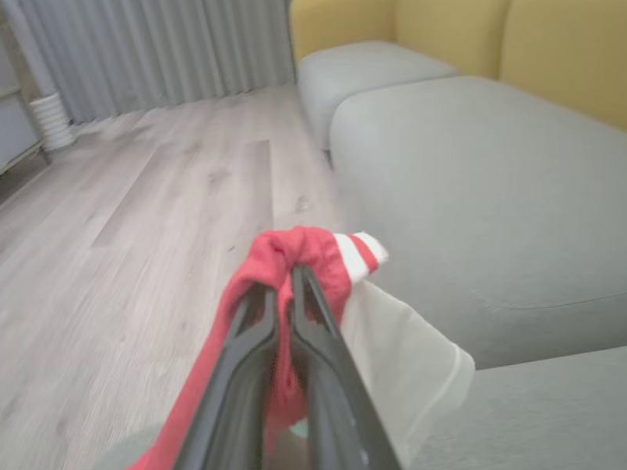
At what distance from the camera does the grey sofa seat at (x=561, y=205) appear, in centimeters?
61.7 cm.
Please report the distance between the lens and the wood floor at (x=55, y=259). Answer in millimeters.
1380 mm.
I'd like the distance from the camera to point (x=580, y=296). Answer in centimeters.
49.3 cm.
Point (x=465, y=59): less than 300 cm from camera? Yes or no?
Yes.
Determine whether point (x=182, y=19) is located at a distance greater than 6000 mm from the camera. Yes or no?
No.
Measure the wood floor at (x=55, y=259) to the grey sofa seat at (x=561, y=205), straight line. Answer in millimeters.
1588 mm.
